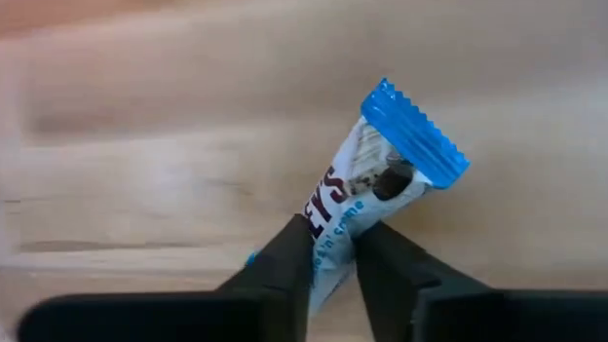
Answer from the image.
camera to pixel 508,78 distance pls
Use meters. From where the picture was taken, pixel 508,78 is about 0.100 m away.
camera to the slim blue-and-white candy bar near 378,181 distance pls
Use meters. From where the picture was taken, the slim blue-and-white candy bar near 378,181 is about 0.080 m away.
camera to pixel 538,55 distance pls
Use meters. From where the picture was taken, pixel 538,55 is about 0.097 m away.
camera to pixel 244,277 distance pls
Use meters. From where the picture was taken, pixel 244,277 is about 0.063 m away.
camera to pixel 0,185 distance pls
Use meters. From where the picture was taken, pixel 0,185 is about 0.141 m away.
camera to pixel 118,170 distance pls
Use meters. From where the picture was taken, pixel 118,170 is about 0.130 m away.
